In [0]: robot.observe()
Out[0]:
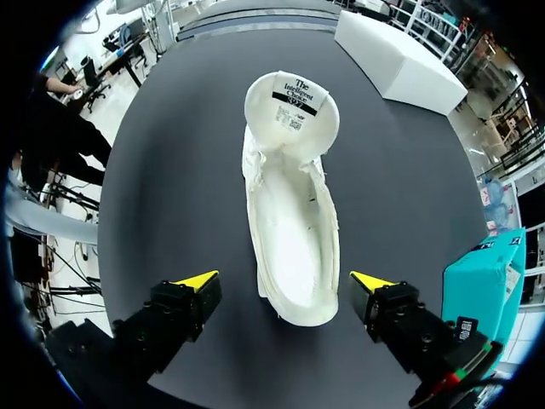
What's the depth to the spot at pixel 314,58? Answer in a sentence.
In this image, the depth of the spot at pixel 314,58 is roughly 35.3 centimeters.
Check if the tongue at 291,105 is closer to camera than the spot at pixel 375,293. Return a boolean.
False
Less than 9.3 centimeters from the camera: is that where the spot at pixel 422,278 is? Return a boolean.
False
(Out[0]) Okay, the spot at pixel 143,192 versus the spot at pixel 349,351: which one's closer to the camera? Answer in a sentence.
Of the spot at pixel 143,192 and the spot at pixel 349,351, the lower depth value goes to the spot at pixel 349,351.
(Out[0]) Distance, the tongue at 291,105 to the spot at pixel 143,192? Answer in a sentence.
The distance of the tongue at 291,105 from the spot at pixel 143,192 is about 29.0 centimeters.
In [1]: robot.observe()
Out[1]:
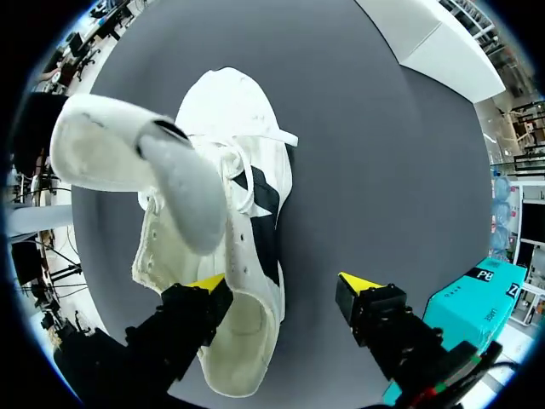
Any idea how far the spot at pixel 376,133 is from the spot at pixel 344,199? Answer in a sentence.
Measured in 3D, the distance from the spot at pixel 376,133 to the spot at pixel 344,199 is 9.7 centimeters.
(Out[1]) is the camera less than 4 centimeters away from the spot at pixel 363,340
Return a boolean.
False
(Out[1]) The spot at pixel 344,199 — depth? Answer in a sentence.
Seen from the camera, the spot at pixel 344,199 lies at a depth of 19.0 centimeters.
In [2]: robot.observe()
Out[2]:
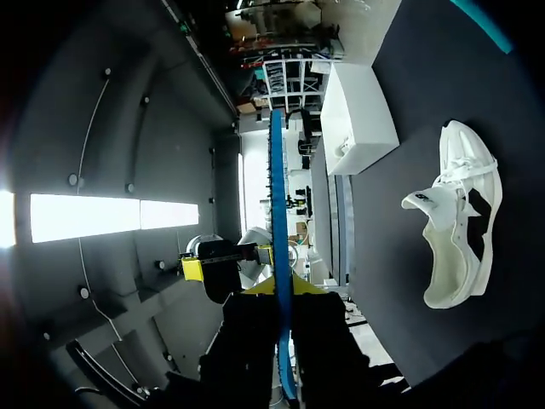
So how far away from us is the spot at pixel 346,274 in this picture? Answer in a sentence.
The scene depth at the spot at pixel 346,274 is 119.4 centimeters.
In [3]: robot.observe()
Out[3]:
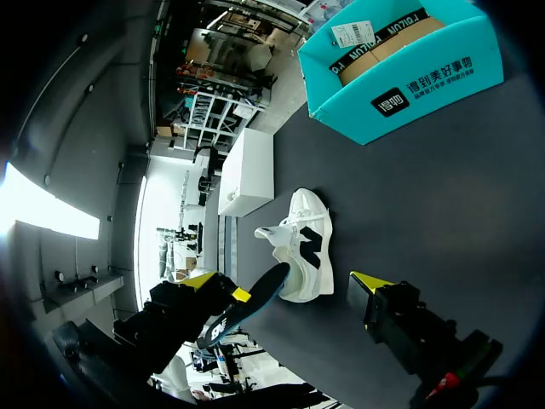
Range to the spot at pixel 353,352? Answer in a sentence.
Measured from the camera, the spot at pixel 353,352 is 29.4 centimeters away.
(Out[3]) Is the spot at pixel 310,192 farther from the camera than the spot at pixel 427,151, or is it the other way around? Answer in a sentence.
Of the spot at pixel 310,192 and the spot at pixel 427,151, the one with the larger depth is the spot at pixel 310,192.
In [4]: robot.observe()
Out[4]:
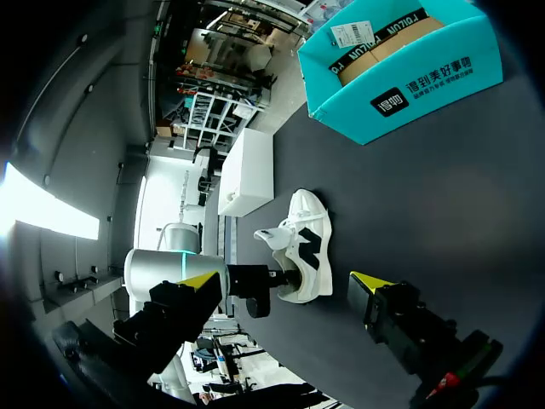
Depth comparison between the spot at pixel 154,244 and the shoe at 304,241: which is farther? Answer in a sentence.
Depth comparison of the spot at pixel 154,244 and the shoe at 304,241: the farther is the spot at pixel 154,244.
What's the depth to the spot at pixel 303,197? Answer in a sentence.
The distance between the lens and the spot at pixel 303,197 is 44.3 centimeters.
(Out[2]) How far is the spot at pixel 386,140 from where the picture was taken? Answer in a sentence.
The z-distance from the camera to the spot at pixel 386,140 is 39.2 centimeters.
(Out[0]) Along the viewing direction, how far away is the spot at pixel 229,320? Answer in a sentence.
The estimated depth of the spot at pixel 229,320 from the camera is 20.6 centimeters.
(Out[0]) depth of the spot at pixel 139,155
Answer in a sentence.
Along the camera's viewing axis, the spot at pixel 139,155 is 26.1 centimeters out.
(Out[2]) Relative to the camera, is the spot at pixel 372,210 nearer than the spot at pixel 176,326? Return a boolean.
True
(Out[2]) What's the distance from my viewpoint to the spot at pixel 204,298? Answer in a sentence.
Looking through the camera, the spot at pixel 204,298 is about 378.7 centimeters away.
